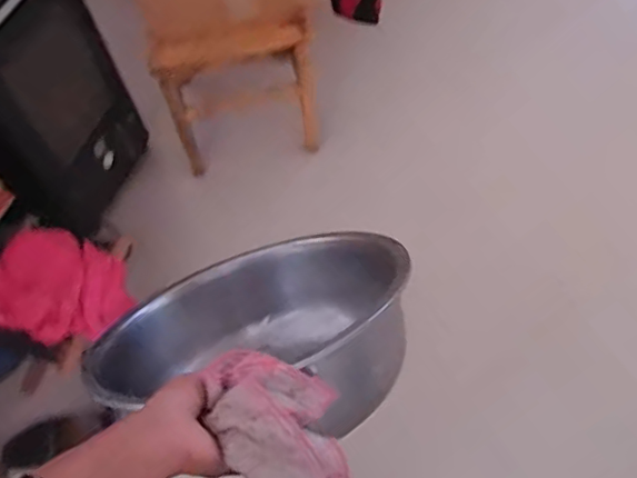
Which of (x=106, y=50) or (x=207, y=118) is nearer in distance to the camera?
(x=106, y=50)

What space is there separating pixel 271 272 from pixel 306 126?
0.955m

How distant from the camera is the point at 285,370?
0.544m

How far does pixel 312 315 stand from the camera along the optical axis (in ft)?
2.900

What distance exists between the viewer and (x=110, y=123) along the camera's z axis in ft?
5.086

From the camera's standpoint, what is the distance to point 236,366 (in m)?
0.527

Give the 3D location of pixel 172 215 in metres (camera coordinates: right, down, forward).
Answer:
(-0.441, -0.072, 1.903)

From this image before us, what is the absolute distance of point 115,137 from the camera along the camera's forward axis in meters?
1.581

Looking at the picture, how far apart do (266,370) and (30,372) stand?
1.211 meters

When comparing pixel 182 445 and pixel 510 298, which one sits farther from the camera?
pixel 510 298

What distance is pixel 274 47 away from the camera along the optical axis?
57.29 inches

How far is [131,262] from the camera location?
75.09 inches

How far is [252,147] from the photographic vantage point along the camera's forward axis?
1.821 m

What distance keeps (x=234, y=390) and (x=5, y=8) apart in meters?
0.991

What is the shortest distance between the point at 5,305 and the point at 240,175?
0.799 metres

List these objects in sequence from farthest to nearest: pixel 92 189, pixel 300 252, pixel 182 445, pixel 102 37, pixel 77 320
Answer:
pixel 92 189 > pixel 102 37 > pixel 77 320 > pixel 300 252 > pixel 182 445

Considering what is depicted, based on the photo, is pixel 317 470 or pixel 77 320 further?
pixel 77 320

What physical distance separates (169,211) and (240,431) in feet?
4.818

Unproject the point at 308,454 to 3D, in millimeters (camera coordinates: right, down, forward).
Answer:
(-8, 176, 513)

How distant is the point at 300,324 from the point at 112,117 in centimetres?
92.1

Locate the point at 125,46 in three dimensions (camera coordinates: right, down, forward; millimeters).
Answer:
(-448, -447, 1457)

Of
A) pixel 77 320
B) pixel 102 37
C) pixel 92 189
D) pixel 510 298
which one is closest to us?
pixel 77 320

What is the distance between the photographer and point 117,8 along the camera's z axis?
1.406m
